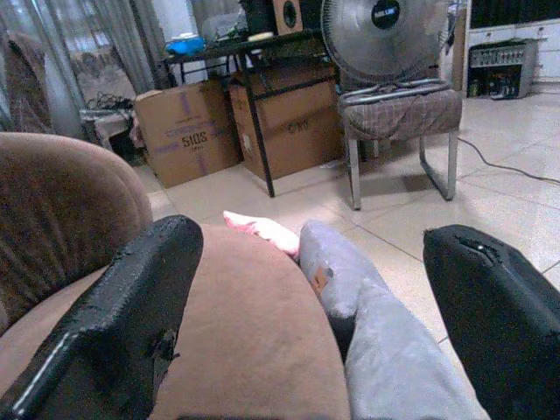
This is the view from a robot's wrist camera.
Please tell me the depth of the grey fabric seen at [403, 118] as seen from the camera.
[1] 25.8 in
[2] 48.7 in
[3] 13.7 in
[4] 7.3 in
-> 2
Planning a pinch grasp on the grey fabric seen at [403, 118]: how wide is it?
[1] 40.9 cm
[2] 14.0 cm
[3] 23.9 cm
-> 2
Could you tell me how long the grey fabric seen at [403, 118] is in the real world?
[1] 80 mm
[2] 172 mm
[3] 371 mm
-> 3
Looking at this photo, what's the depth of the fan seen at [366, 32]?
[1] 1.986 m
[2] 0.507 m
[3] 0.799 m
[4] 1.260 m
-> 4
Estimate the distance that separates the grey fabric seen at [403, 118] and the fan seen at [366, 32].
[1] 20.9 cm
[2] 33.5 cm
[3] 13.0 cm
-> 2
